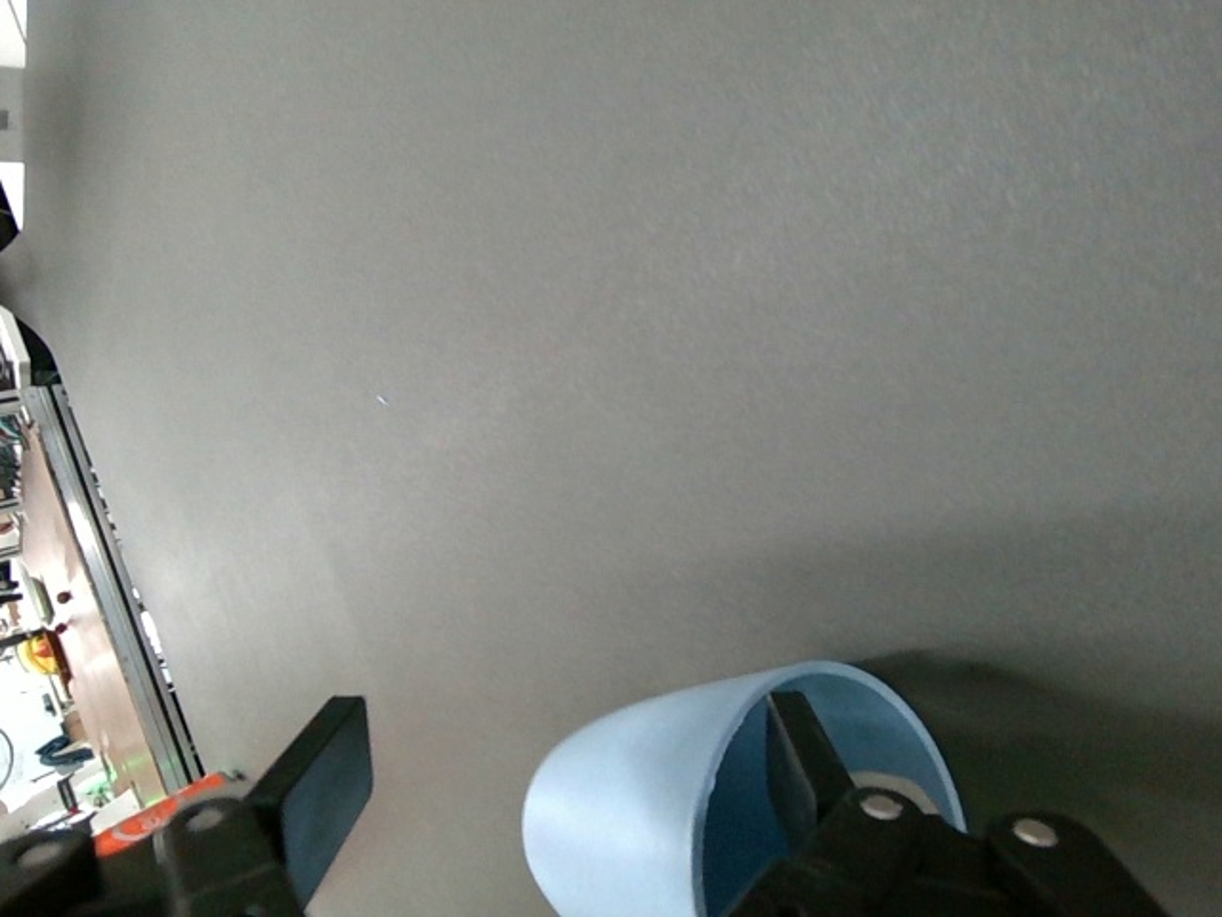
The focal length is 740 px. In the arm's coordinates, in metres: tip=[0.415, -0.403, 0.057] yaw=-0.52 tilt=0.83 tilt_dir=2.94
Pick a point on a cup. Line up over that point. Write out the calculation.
Cup: at (638, 812)
Going straight down, the gripper lands at: (678, 679)
Error right in the image ~ 0.020 m, ignoring height (the point only appears left of the landing spot because of the viewpoint)
Error up in the image ~ -0.006 m
Image right, in the arm's axes = (cos(yaw), sin(yaw)) = (cos(-0.52), sin(-0.52)) = (0.868, -0.497)
Image up, in the arm's axes = (-sin(yaw), cos(yaw)) = (0.497, 0.868)
Move = error right * image right + error up * image up = 0.020 * (0.868, -0.497) + (-0.006) * (0.497, 0.868) = (0.014, -0.015) m
New position = tip + move = (0.415, -0.403) + (0.014, -0.015) = (0.429, -0.418) m
Distance to move = sqrt(0.014**2 + (-0.015)**2) = 0.021 m
Lined up before the move (within 0.02 m)? 0.021 >= 0.02, so no
